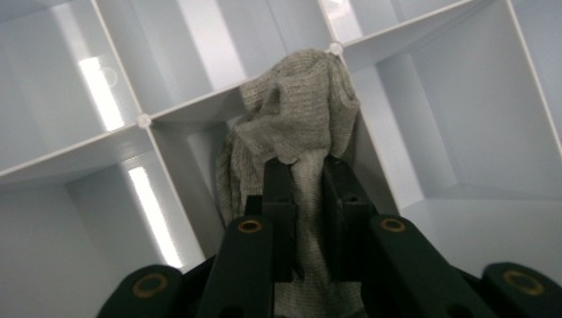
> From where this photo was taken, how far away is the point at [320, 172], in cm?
It's about 8 cm away.
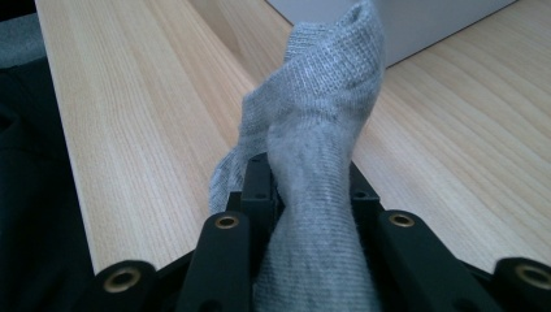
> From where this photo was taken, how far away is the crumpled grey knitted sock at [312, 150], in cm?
It's about 8 cm away.
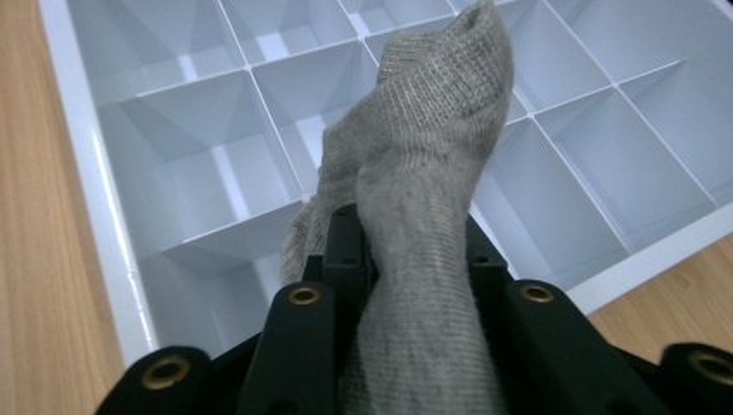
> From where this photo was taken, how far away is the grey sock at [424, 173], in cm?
It's about 8 cm away.
